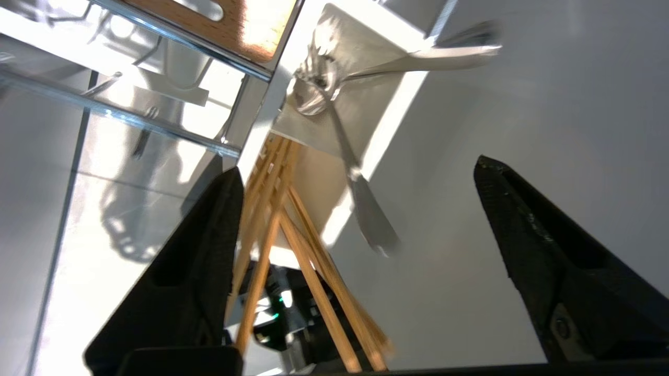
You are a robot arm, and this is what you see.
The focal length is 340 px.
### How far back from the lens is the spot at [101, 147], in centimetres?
about 68.5 cm

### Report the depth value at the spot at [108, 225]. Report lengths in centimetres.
about 75.5 cm

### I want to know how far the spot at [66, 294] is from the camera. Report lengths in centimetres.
about 78.8 cm

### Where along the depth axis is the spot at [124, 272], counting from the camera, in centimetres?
about 81.1 cm

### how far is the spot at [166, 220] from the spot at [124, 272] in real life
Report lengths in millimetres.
about 172 mm

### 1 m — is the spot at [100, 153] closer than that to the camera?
yes

